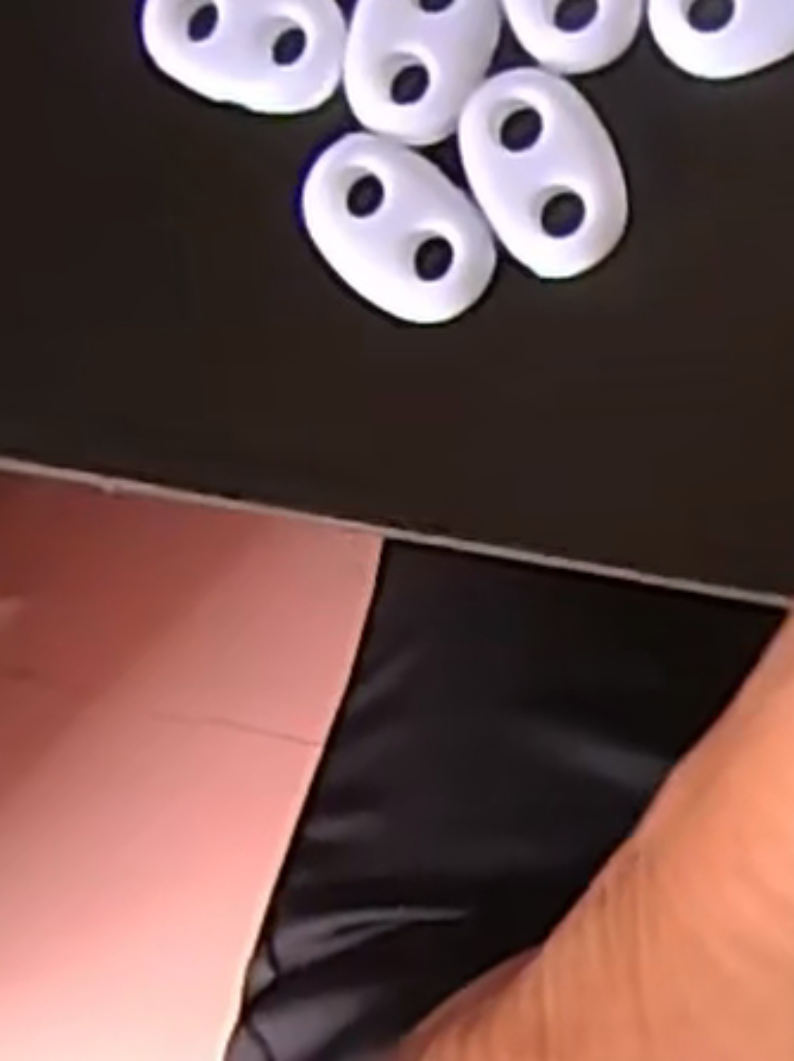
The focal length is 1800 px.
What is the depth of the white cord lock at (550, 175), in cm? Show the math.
Edges: (492, 77), (597, 265)
Physical size ~ 2.3 cm
Size in the image = sqrt((597 - 492)**2 + (265 - 77)**2) = 215 px
Distance from the camera = focal length * physical size / size in the image = 1800 * 2.3 / 215 = 19.3 cm
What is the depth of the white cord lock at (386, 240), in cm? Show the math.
Edges: (319, 156), (474, 304)
Physical size ~ 2.3 cm
Size in the image = sqrt((474 - 319)**2 + (304 - 156)**2) = 214 px
Distance from the camera = focal length * physical size / size in the image = 1800 * 2.3 / 214 = 19.3 cm
